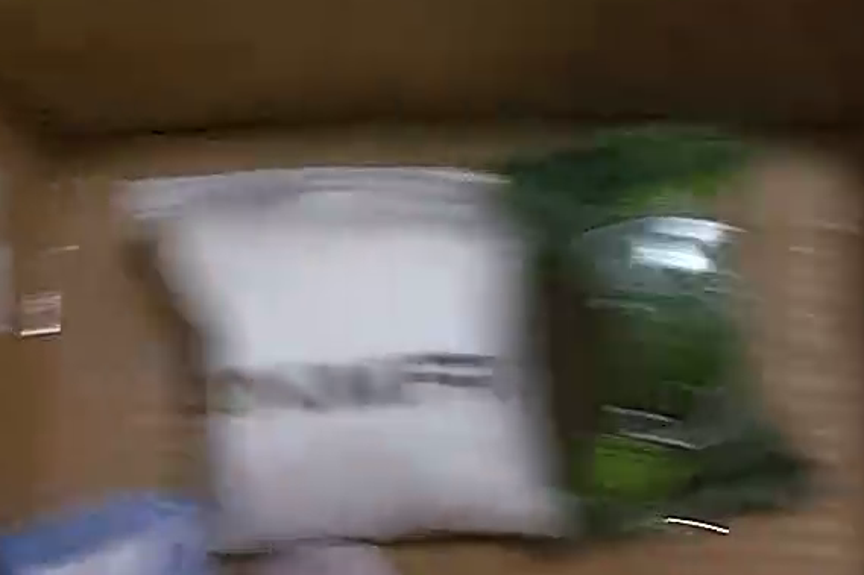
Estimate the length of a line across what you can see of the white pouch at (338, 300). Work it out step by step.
True size: about 10.7 cm
Opposite edges: (327, 168), (359, 540)
Size in pixels = sqrt((359 - 327)^2 + (540 - 168)^2) = 373 px
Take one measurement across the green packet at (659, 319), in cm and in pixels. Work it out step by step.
True size: about 11.6 cm
Opposite edges: (621, 130), (701, 520)
Size in pixels = sqrt((701 - 621)^2 + (520 - 130)^2) = 398 px
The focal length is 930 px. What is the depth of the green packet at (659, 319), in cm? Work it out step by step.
Depth = focal length * true size / size in pixels = 930 * 11.6 / 398 = 27.1 cm
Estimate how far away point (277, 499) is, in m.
0.243
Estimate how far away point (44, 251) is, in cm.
29.4
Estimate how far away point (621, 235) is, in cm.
24.5
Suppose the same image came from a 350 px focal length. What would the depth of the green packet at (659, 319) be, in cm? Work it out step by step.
Depth = focal length * true size / size in pixels = 350 * 11.6 / 398 = 10.2 cm
